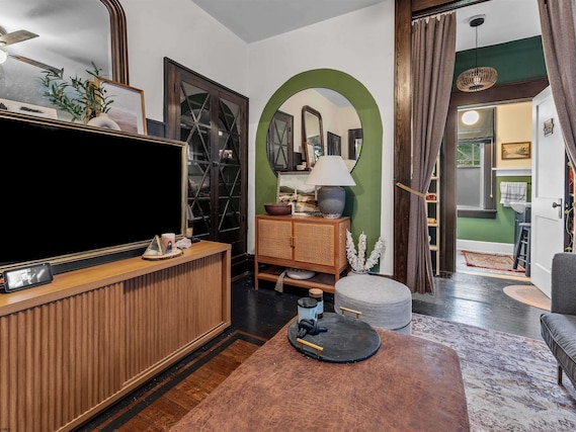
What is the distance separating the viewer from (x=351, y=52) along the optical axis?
309cm

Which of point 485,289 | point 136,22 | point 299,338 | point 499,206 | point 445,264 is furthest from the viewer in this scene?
point 499,206

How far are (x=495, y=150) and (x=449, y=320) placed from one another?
4.11 m

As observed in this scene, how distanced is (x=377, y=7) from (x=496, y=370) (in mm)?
3411

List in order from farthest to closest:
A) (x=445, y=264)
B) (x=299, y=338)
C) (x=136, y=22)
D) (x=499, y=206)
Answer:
(x=499, y=206) > (x=445, y=264) > (x=136, y=22) > (x=299, y=338)

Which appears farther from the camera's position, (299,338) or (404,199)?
(404,199)

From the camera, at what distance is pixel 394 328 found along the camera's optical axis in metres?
1.89

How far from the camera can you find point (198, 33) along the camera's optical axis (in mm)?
2966

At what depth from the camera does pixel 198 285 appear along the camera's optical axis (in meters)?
2.09

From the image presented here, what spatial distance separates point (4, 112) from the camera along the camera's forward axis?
130 centimetres

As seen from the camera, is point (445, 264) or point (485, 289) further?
point (445, 264)

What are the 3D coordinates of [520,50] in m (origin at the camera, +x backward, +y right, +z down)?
(-3.37, 2.83, -2.02)

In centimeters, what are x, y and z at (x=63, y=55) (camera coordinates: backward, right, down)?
(-192, -153, -110)

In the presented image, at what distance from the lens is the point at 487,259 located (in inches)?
182

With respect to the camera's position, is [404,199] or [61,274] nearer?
[61,274]

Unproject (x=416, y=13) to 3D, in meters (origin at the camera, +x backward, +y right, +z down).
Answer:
(-2.76, 1.28, -2.01)

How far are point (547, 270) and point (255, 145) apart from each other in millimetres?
3550

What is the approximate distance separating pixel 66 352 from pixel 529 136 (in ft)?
21.7

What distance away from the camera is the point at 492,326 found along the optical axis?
2328 millimetres

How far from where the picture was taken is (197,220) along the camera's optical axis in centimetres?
299

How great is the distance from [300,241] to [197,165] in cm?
135

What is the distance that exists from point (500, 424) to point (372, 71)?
10.0ft

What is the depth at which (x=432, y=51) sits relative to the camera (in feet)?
8.95
